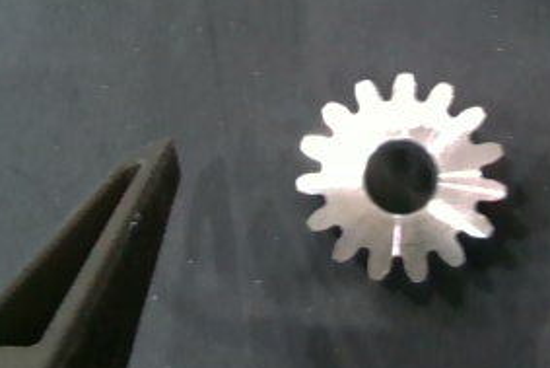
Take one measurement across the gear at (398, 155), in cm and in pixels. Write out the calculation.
True span ≈ 3.9 cm
Opposite edges: (392, 89), (410, 279)
Span in the image = √((410 - 392)² + (279 - 89)²) = 191 px
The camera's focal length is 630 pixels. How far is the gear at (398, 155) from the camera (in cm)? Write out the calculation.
Depth = focal length × true span / span in the image = 630 × 3.9 / 191 = 12.9 cm
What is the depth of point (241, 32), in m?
0.155
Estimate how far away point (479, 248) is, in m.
0.152
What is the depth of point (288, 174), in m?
0.154
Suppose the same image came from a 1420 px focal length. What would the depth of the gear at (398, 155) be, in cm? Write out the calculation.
Depth = focal length × true span / span in the image = 1420 × 3.9 / 191 = 29.0 cm
